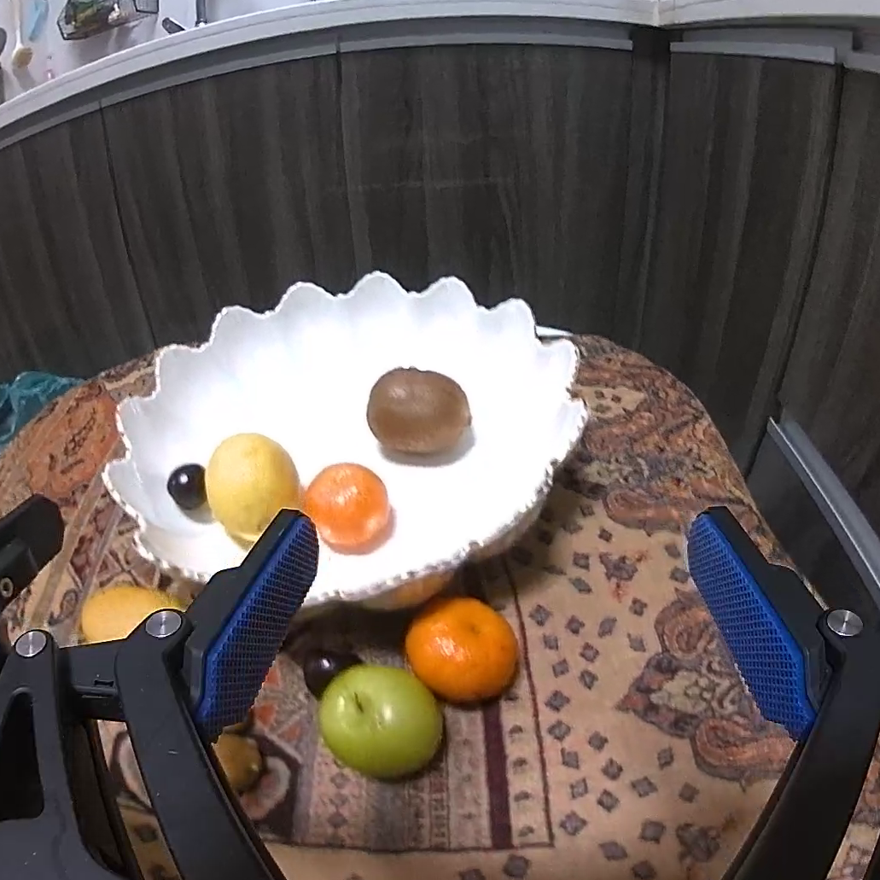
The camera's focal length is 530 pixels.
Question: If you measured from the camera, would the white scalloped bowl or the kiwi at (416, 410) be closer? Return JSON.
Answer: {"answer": "kiwi"}

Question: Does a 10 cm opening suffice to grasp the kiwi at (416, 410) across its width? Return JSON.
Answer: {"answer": true}

